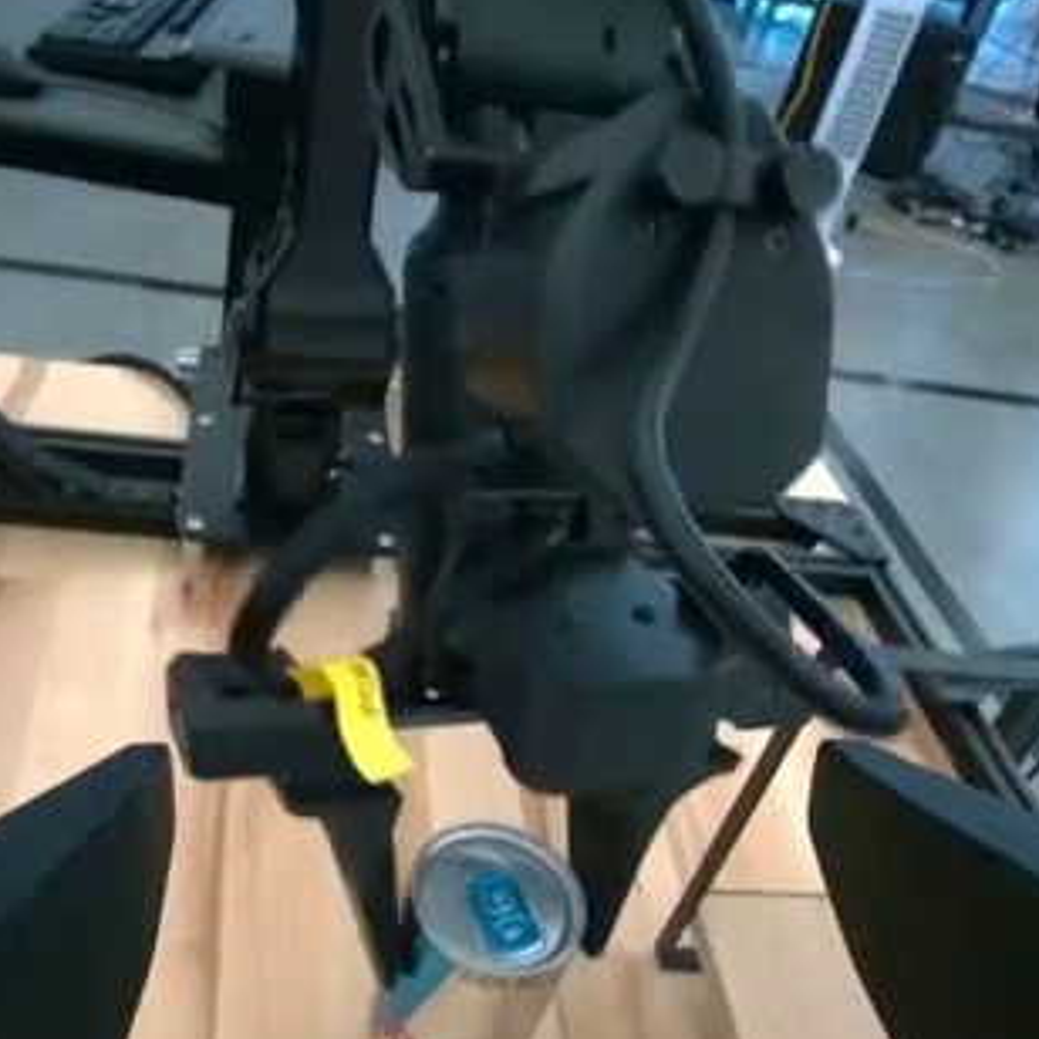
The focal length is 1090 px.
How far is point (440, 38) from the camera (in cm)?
25.1
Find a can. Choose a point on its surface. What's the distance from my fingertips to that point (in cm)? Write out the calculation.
Where the fingertips would meet: pixel (510, 781), depth ≈ 10.9 cm
Can: pixel (497, 895), depth ≈ 31.9 cm
Forward = object depth - fingertip depth = 31.9 - 10.9 = 21.0 cm
Right of the fingertips ≈ 1.7 cm
Down from the fingertips ≈ 6.9 cm
Straight-line distance = √(forward² + right² + down²) = √(21.0² + 1.7² + 6.9²) = 22.2 cm
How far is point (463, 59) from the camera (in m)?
0.250
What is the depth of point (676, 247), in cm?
19.9
